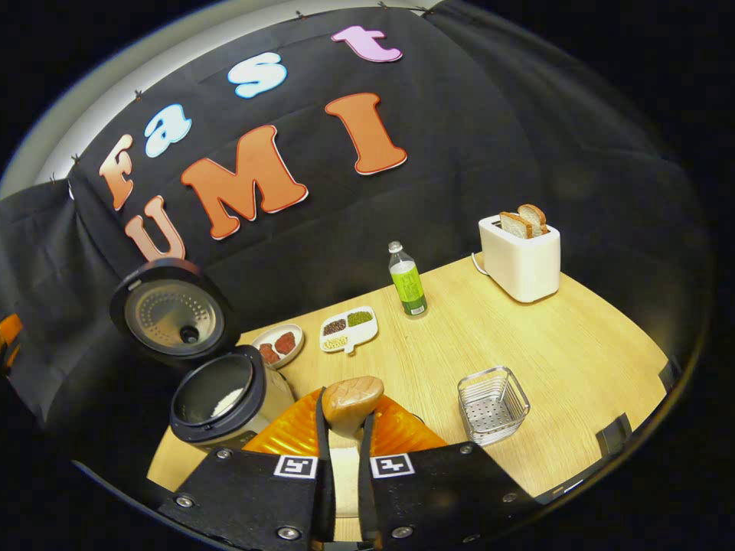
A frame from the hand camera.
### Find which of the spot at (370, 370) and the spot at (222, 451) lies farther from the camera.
the spot at (370, 370)

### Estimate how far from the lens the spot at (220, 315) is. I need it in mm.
around 408 millimetres

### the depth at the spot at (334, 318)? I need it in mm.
around 727 millimetres

